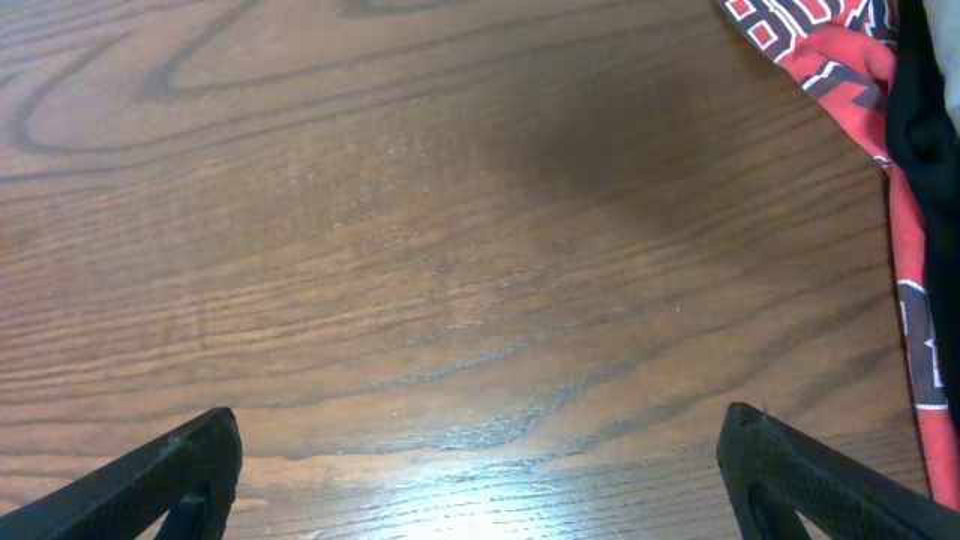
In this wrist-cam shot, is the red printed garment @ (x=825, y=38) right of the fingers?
Yes

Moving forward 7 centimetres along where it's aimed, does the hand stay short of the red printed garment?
Yes

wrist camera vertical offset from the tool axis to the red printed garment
7.5 centimetres up

